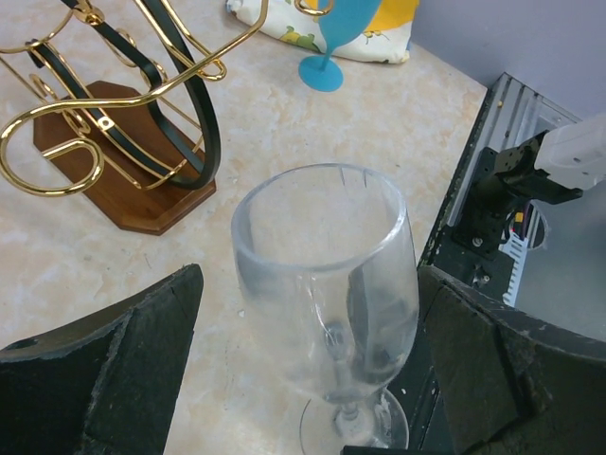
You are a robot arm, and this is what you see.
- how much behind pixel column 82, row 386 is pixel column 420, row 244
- 17.2 in behind.
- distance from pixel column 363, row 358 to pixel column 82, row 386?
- Close to 3.5 in.
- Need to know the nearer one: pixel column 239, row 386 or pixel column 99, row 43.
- It's pixel column 239, row 386.
